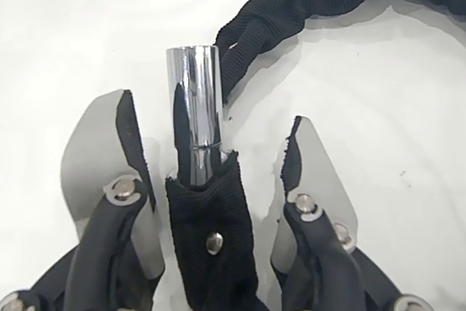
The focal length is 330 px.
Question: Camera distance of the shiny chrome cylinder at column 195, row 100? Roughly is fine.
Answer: about 11 centimeters

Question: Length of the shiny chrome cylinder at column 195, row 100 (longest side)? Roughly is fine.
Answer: about 5 centimeters

